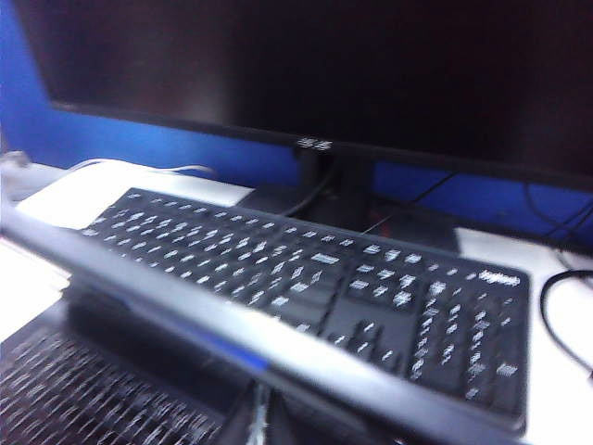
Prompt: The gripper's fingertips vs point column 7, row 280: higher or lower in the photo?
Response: lower

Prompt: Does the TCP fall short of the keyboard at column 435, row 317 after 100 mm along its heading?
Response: yes

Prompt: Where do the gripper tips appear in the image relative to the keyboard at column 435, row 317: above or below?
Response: below

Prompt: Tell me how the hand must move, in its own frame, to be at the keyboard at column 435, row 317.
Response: right: 113 mm / down: 162 mm / forward: 189 mm

